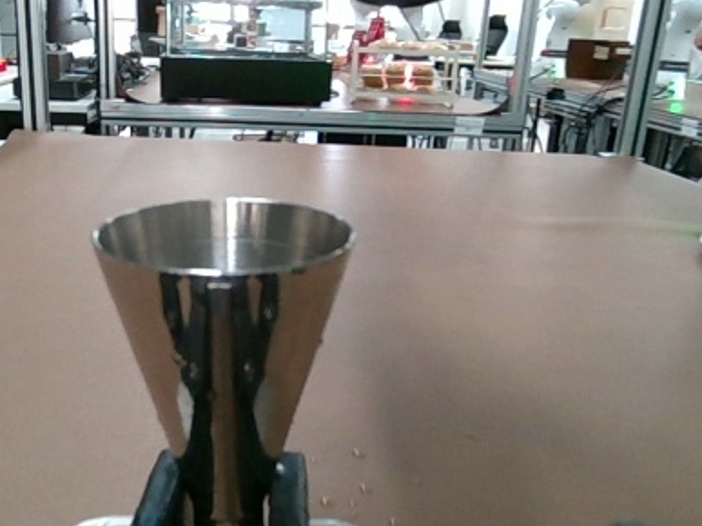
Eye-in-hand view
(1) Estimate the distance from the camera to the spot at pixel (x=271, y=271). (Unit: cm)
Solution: approx. 10.1cm
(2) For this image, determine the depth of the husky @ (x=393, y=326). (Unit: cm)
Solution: I can't tell, because I don't see any husky.
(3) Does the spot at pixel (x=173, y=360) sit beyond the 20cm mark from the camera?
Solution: no
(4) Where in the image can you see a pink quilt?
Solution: I can't answer that: there isn't a pink quilt in the photo.
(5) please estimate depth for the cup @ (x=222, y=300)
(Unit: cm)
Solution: approx. 10.0cm
